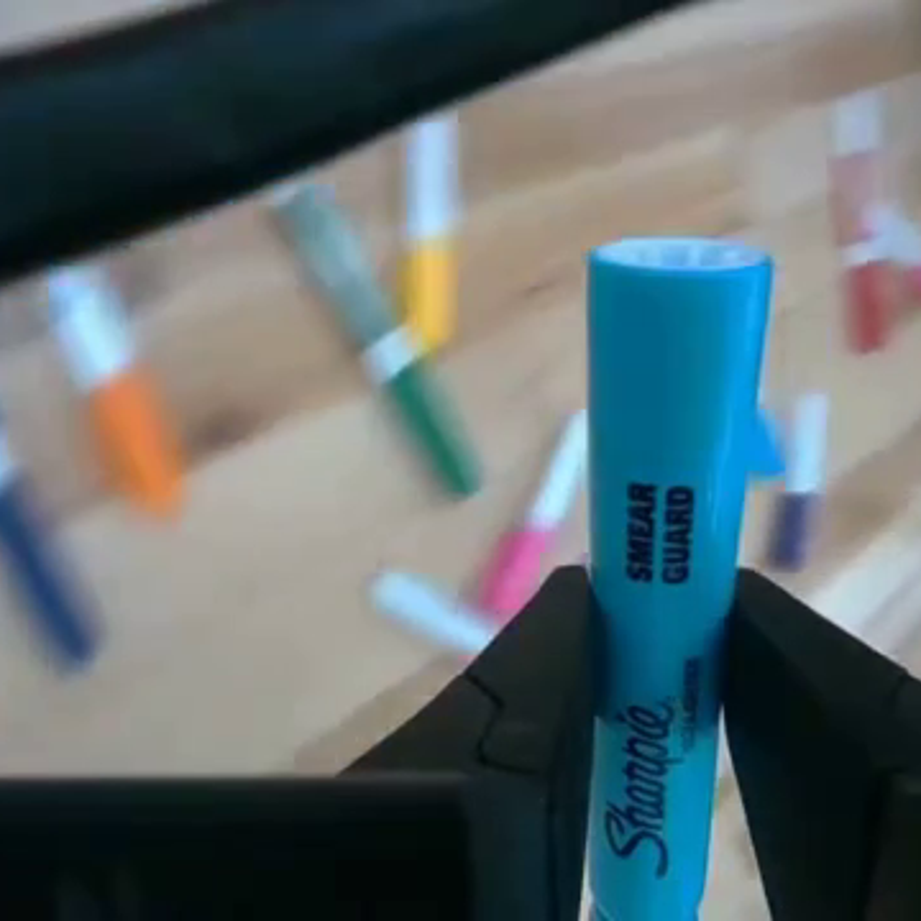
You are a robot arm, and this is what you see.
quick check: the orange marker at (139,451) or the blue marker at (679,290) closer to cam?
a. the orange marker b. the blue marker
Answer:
b
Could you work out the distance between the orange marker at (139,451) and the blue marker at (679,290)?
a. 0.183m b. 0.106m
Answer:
a
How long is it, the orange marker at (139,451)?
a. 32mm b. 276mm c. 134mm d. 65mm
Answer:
d
